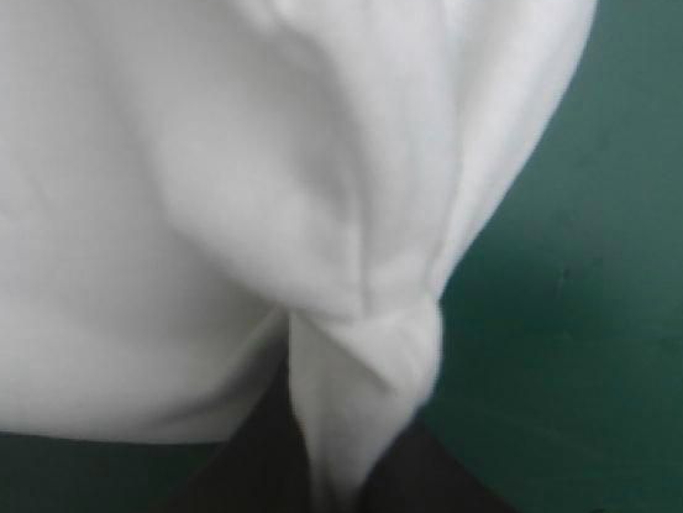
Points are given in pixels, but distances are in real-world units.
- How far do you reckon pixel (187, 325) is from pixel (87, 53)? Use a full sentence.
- Pixel (187, 325) and pixel (87, 53) are 54 millimetres apart.
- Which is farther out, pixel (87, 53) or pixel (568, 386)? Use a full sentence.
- Given pixel (87, 53) and pixel (568, 386), the farther one from the lens is pixel (568, 386).
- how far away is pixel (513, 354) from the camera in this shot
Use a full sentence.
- Pixel (513, 354) lies at roughly 128 millimetres from the camera.
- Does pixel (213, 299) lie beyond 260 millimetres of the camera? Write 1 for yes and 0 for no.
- 0
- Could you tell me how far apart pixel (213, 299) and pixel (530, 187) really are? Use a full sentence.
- The distance from pixel (213, 299) to pixel (530, 187) is 65 millimetres.
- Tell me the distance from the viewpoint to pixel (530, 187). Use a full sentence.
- The scene depth at pixel (530, 187) is 117 millimetres.
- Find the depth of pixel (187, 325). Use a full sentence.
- The distance from the camera to pixel (187, 325) comes out to 121 millimetres.
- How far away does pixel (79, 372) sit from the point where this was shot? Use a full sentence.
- Relative to the camera, pixel (79, 372) sits at a depth of 123 millimetres.
